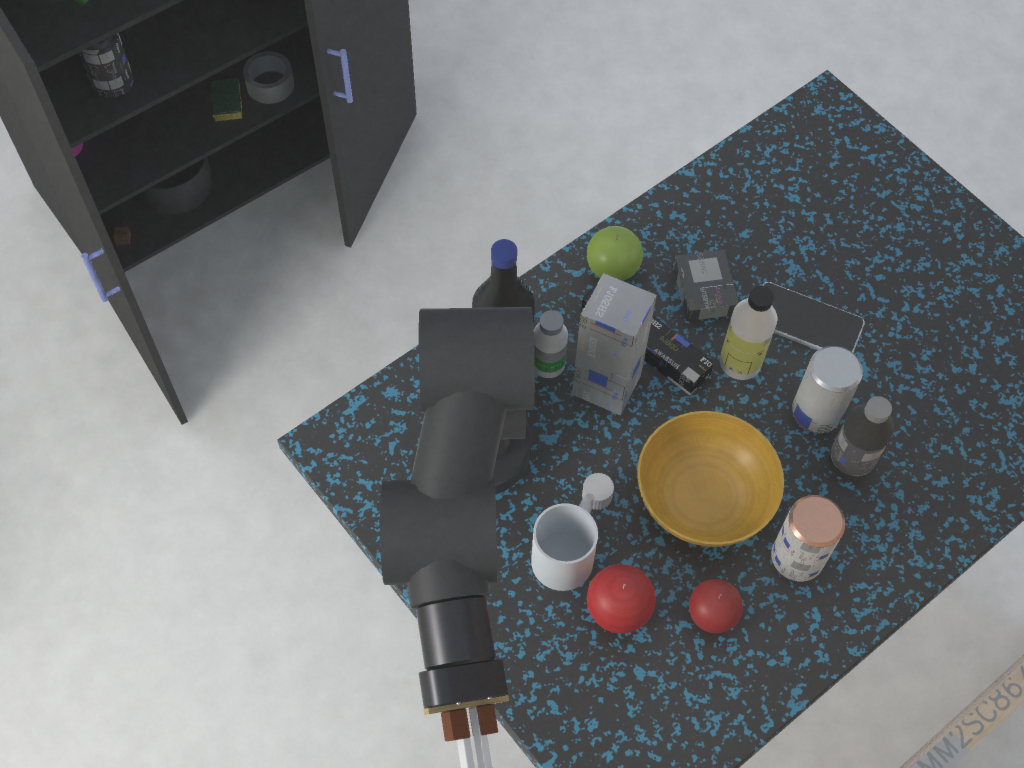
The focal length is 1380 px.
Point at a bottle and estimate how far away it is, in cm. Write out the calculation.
Location: (862, 439)
Opposite edges: (842, 426), (883, 449)
Size in the image = √((883 - 842)² + (449 - 426)²) = 47 px
Actual size ≈ 5.6 cm
Depth = focal length × actual size / size in the image = 1380 × 5.6 / 47 = 164.4 cm
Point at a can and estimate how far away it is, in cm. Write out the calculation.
Location: (808, 538)
Opposite edges: (783, 526), (832, 550)
Size in the image = √((832 - 783)² + (550 - 526)²) = 55 px
Actual size ≈ 6.2 cm
Depth = focal length × actual size / size in the image = 1380 × 6.2 / 55 = 155.6 cm
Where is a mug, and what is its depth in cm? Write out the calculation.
Location: (564, 543)
Opposite edges: (561, 590), (567, 504)
Size in the image = √((567 - 561)² + (590 - 504)²) = 86 px
Actual size ≈ 10.6 cm
Depth = focal length × actual size / size in the image = 1380 × 10.6 / 86 = 170.1 cm
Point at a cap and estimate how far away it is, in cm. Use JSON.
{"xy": [599, 489], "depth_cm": 172.8}
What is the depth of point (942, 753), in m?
1.065
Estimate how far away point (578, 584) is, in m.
1.689
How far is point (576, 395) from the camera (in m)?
1.819
